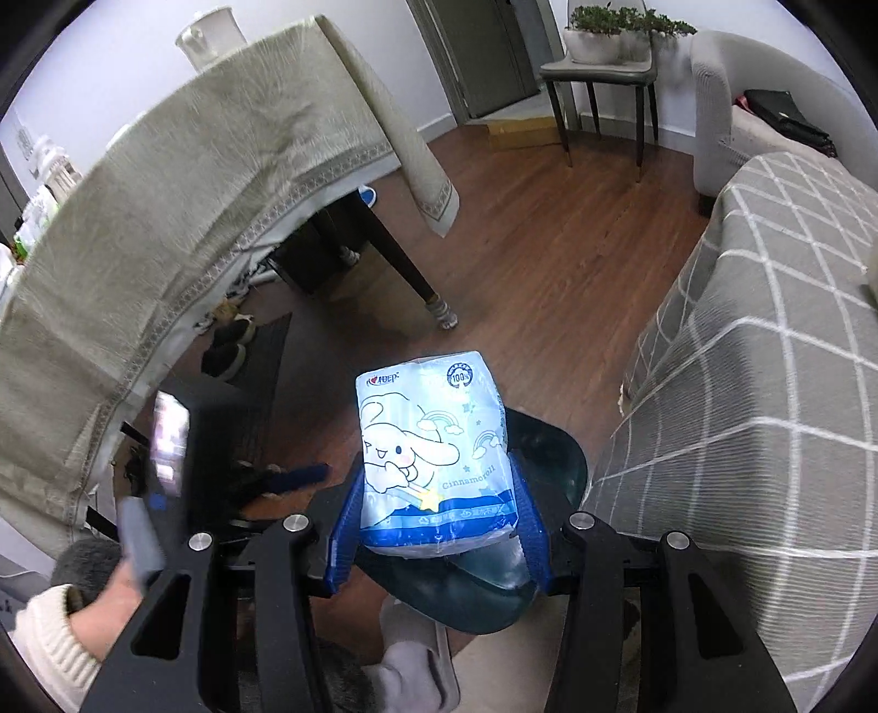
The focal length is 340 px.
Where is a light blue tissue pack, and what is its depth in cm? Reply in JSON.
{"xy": [437, 496], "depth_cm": 10.0}
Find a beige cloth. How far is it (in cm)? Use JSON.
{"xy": [254, 142], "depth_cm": 30.5}
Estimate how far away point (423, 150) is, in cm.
42.9
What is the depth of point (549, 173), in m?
1.101
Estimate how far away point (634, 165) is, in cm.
98.7
